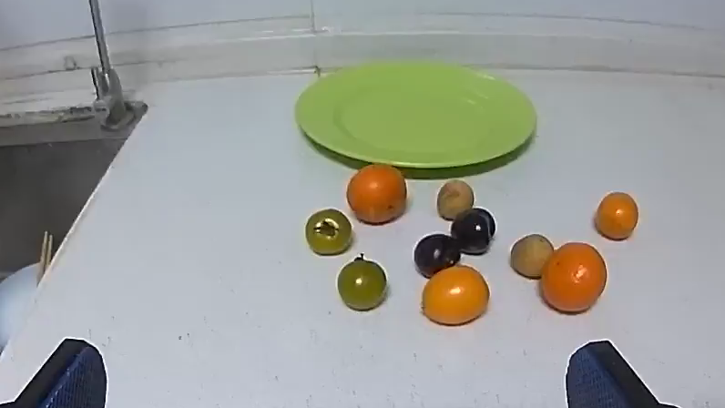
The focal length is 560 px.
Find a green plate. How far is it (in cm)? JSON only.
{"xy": [390, 112], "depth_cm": 52.7}
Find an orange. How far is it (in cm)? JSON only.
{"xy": [572, 280], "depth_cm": 28.9}
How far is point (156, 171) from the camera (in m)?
0.46
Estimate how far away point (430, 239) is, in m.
0.34
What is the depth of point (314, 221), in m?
0.35
